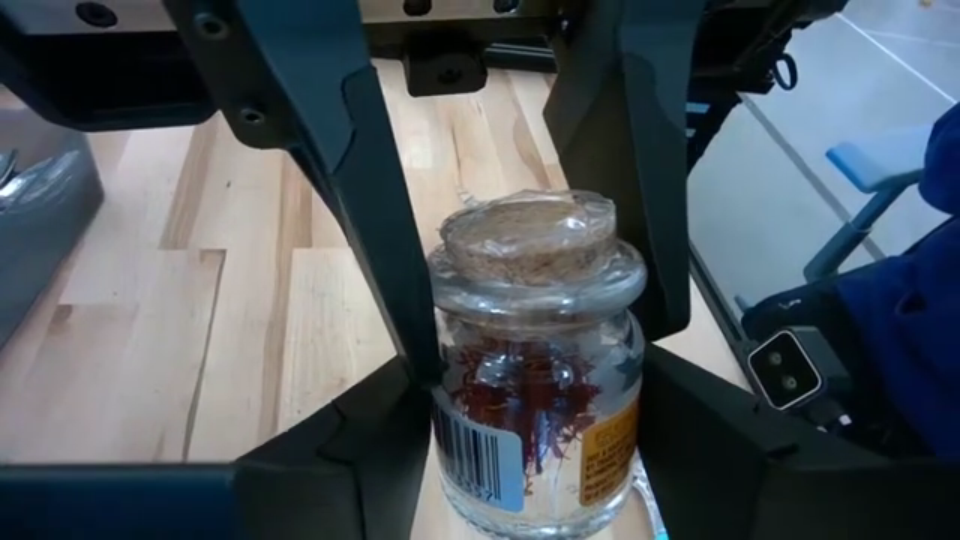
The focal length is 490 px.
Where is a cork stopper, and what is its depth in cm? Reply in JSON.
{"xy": [534, 239], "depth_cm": 7.4}
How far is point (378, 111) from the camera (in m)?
0.077
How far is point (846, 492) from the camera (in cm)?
4.7
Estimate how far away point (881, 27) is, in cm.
264.0
